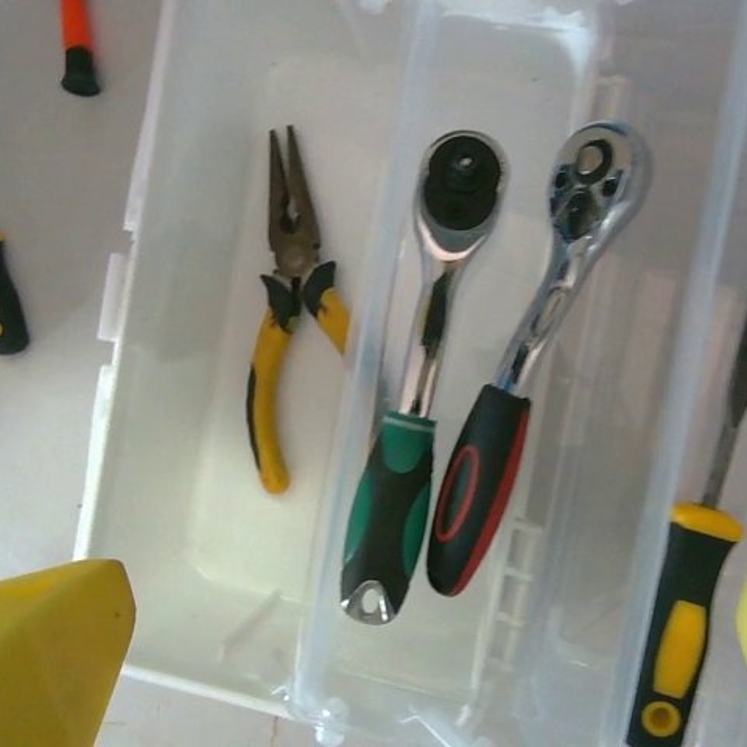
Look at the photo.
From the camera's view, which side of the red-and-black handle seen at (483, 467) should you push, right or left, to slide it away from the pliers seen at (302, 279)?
left
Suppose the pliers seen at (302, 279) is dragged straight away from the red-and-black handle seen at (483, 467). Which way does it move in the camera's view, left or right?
left
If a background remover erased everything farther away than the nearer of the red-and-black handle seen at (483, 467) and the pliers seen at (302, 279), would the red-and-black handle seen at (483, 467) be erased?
no
